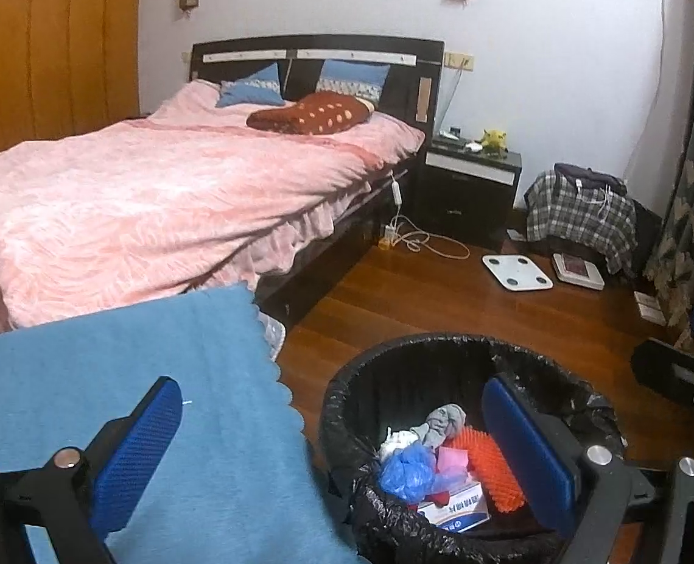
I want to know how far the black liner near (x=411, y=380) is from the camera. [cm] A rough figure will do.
About 48 centimeters from the camera.

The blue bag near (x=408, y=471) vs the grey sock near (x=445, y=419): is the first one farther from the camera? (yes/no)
no

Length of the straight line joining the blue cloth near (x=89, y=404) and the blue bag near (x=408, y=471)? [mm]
379 millimeters

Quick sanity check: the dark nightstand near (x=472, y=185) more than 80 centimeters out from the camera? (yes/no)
yes

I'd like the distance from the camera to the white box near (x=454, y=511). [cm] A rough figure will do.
That's 38 centimeters.

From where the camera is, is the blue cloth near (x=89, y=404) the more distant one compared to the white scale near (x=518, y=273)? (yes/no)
no

